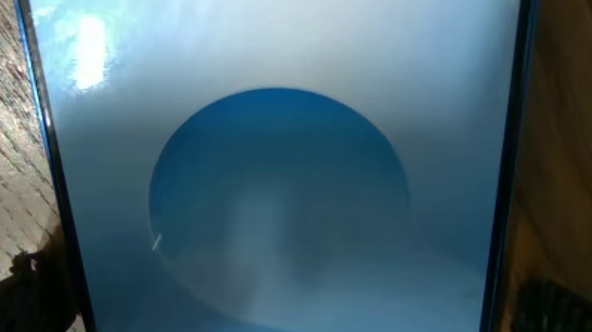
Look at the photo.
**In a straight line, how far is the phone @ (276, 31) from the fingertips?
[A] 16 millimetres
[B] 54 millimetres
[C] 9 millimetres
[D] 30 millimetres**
[B] 54 millimetres

